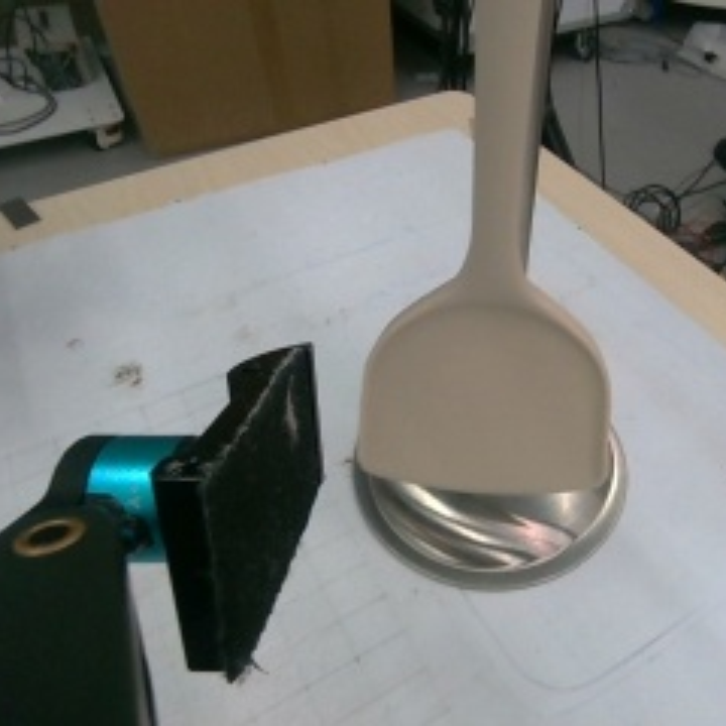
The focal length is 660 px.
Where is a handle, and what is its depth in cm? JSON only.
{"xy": [503, 71], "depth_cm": 17.1}
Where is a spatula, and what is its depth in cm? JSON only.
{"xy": [488, 385], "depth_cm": 24.4}
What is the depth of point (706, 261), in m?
1.532
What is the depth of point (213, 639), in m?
0.071
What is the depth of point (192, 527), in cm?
6.8
